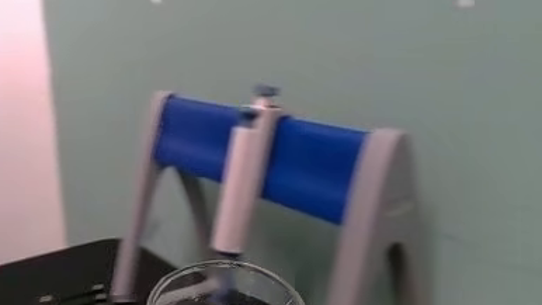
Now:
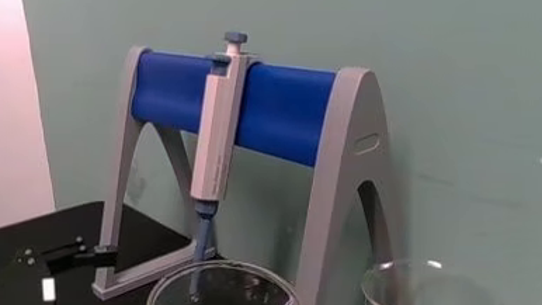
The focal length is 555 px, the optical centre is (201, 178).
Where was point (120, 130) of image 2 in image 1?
[139, 172]
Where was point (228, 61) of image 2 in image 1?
[256, 113]
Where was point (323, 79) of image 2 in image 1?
[355, 138]
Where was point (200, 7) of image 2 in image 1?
[225, 54]
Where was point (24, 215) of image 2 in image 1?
[33, 248]
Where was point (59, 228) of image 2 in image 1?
[71, 268]
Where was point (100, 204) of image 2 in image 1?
[112, 243]
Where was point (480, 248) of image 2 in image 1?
out of view
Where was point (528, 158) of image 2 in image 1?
out of view
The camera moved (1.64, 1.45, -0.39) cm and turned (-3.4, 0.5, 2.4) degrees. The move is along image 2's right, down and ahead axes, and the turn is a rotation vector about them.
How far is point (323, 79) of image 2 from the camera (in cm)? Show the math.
Same point in image 1: (355, 138)
Lens distortion: small
Corrected for the turn = (355, 138) rotated by (3.4, -0.5, -2.4) degrees = (348, 98)
Shift in x = 348 - 323 = 25 px
Pixels from centre = 348 - 201 = 147 px
Depth = (focal length × move right - pixels from centre × move ahead) / shift = (555 × 1.64 - 147 × (-0.39)) / 25 = (910.2 - (-57.33)) / 25 = 967.53 / 25 = 38.7 cm
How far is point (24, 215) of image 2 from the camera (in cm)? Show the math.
Same point in image 1: (33, 248)
Lens distortion: small
Corrected for the turn = (33, 248) rotated by (3.4, -0.5, -2.4) degrees = (31, 222)
Shift in x = 31 - 24 = 7 px, too small to triangulate
Depth ≈ 113.4 cm
